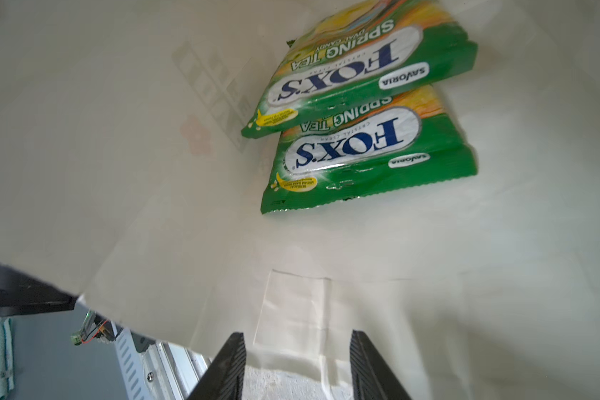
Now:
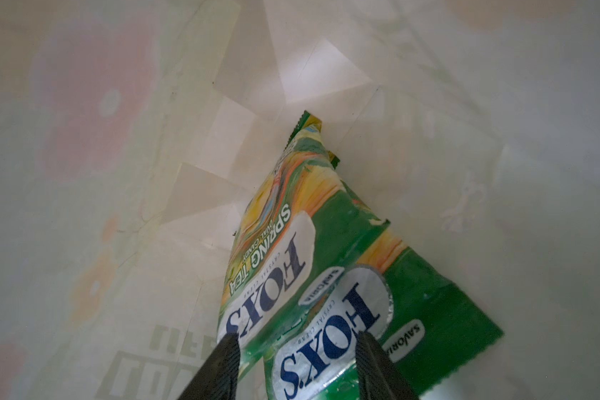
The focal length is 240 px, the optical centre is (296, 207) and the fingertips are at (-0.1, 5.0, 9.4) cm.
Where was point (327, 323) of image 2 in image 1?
[354, 135]
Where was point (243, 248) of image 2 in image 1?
[318, 43]
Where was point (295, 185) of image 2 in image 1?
[410, 7]
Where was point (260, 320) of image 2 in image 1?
[327, 87]
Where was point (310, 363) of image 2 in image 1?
[327, 152]
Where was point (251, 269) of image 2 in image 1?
[325, 58]
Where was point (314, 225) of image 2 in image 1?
[423, 35]
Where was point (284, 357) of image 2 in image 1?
[304, 142]
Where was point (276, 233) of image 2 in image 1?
[368, 38]
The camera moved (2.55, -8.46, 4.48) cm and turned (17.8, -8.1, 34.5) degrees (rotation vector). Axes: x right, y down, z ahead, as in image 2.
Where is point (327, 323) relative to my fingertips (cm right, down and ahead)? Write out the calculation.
Match in image 1: (354, 135)
Lens distortion: small, but non-square pixels can throw off triangulation
Depth by eye ≈ 13.6 cm
Right of the camera ≈ 1.8 cm
Down from the camera ≈ 6.1 cm
Offset = (right, down, depth) − fingertips = (1.8, 6.1, 13.6) − (-0.1, 5.0, 9.4) = (1.9, 1.1, 4.2) cm
Between the fingers? no
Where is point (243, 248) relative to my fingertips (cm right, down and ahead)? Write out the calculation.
Match in image 1: (318, 43)
Lens distortion: small, but non-square pixels can throw off triangulation
Depth by eye ≈ 16.3 cm
Right of the camera ≈ -3.5 cm
Down from the camera ≈ 2.6 cm
Offset = (right, down, depth) − fingertips = (-3.5, 2.6, 16.3) − (-0.1, 5.0, 9.4) = (-3.4, -2.4, 6.9) cm
Between the fingers? no
